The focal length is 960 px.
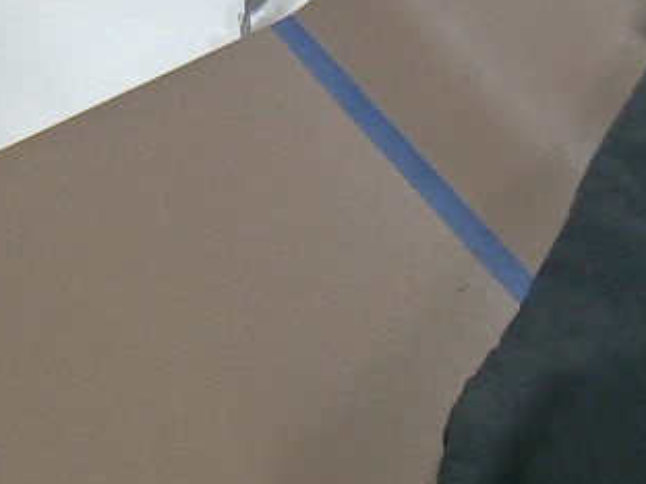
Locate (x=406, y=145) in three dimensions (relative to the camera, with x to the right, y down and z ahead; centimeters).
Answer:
(3.0, -3.4, 35.4)

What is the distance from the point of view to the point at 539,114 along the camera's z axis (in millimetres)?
361

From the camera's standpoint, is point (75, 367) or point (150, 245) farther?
point (150, 245)

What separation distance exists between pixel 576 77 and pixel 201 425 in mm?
195

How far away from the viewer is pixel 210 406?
0.974 ft

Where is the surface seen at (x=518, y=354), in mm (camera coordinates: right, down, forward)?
(57, 33, 281)

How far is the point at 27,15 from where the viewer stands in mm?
566

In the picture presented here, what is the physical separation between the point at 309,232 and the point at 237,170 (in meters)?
0.039

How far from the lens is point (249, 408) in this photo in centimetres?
29.6

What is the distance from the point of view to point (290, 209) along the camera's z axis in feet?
1.116

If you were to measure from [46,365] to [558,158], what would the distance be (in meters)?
0.191

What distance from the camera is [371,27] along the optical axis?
1.276 feet

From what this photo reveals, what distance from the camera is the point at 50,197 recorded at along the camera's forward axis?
34.9 cm

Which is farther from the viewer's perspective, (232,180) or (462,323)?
(232,180)

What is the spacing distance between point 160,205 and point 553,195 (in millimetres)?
138

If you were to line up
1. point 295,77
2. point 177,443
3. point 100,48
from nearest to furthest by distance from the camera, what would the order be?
point 177,443
point 295,77
point 100,48

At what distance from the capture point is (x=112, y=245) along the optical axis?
0.335 meters

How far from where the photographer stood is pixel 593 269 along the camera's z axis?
297 millimetres

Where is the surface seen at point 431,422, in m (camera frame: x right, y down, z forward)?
(0.033, 0.055, 0.290)

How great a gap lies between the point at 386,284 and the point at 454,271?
0.023 meters

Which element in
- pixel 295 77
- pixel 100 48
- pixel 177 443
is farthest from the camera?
pixel 100 48

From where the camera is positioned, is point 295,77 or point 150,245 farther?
point 295,77

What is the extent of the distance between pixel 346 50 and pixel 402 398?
151 millimetres
